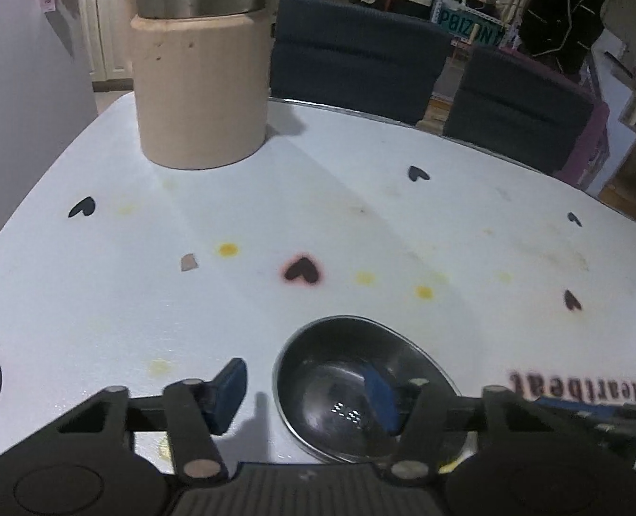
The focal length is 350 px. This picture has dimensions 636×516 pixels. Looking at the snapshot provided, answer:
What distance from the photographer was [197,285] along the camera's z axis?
10.22 inches

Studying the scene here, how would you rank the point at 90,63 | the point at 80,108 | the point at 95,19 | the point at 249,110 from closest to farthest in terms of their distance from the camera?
the point at 249,110, the point at 80,108, the point at 95,19, the point at 90,63

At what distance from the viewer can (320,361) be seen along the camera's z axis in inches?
8.26

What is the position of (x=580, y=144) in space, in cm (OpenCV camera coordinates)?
(149.5, -68.1, 152.9)

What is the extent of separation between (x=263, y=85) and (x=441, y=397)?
33.2cm

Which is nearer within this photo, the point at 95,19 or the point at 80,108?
the point at 80,108

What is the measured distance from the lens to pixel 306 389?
0.657ft

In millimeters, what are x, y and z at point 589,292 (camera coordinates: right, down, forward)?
(326, 33, 331)

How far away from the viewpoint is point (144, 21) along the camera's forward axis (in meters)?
0.233

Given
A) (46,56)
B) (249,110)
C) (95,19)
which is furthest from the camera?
(95,19)

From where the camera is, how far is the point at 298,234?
1.009ft

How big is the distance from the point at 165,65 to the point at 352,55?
0.581 metres

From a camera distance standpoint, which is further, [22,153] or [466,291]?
[22,153]

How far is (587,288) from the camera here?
0.334 meters

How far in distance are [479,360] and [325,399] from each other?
14.0cm

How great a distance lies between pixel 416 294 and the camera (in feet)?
0.942

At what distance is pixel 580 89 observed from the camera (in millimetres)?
1323

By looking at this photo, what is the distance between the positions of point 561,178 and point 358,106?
1.619 metres

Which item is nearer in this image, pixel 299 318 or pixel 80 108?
pixel 299 318

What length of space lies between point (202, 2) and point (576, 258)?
490mm

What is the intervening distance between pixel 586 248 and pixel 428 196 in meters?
0.252

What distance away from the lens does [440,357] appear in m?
0.253

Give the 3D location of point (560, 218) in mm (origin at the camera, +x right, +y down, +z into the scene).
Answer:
(340, -62, 410)
